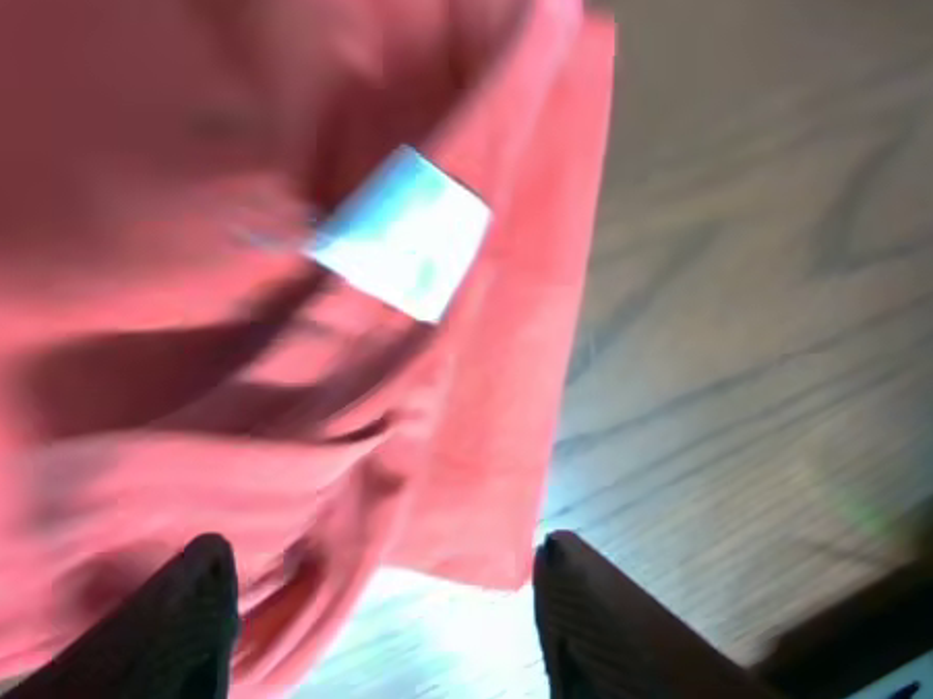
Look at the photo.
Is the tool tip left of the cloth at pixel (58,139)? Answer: No.
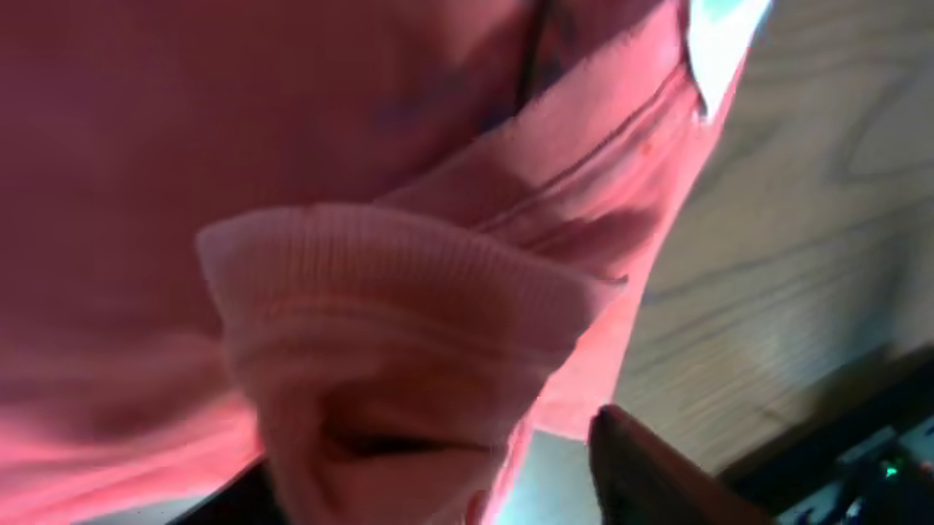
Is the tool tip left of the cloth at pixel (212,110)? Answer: No.
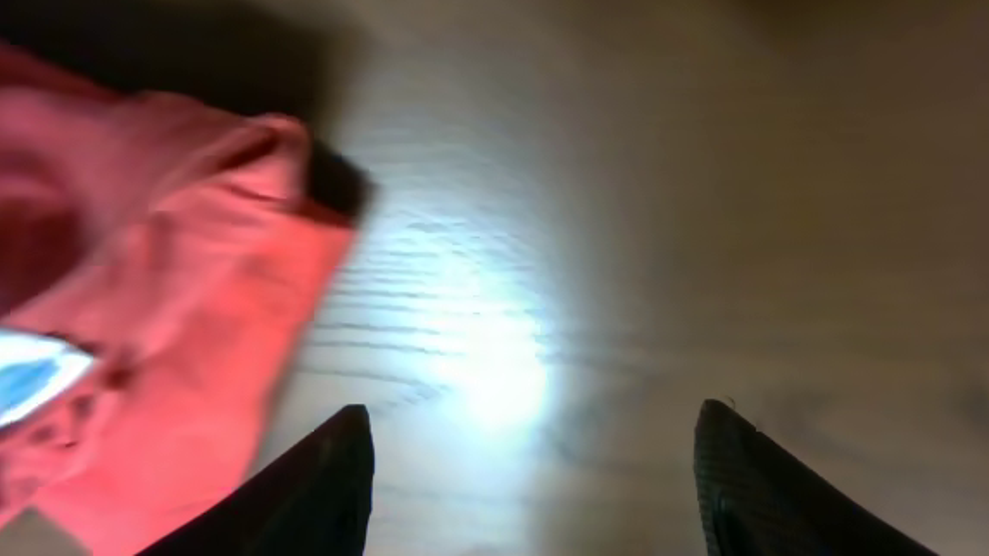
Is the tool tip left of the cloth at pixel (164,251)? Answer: No.
